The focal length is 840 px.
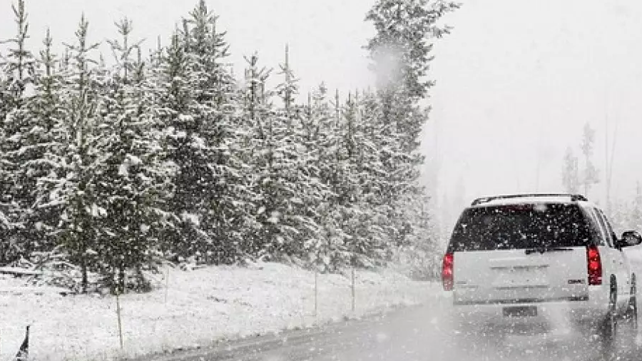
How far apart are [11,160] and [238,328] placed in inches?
673

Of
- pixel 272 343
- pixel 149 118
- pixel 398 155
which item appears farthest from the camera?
pixel 398 155

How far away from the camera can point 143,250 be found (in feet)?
83.0

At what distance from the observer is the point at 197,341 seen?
15911 mm

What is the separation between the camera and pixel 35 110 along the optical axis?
3129 centimetres

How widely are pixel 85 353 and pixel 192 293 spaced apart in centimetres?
1252

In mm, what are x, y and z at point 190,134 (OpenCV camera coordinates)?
(-4885, -1727, 31501)

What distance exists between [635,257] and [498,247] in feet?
203

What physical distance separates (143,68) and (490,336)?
2270 centimetres

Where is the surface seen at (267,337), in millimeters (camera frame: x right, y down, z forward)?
(-1037, 3029, 16137)

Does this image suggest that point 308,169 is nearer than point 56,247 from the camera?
No

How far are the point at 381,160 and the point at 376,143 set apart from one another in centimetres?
100

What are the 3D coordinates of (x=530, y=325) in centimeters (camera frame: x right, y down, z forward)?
(279, 194, 1117)

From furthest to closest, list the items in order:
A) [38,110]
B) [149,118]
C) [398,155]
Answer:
[398,155] → [38,110] → [149,118]

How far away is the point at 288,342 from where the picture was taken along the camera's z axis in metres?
14.6

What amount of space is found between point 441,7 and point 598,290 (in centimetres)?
3954

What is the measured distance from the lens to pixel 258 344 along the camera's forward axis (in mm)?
14747

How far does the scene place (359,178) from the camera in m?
40.7

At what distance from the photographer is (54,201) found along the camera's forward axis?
79.5ft

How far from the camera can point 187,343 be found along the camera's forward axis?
15.5 m

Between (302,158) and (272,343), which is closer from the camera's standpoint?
(272,343)

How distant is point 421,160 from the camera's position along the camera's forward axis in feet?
167
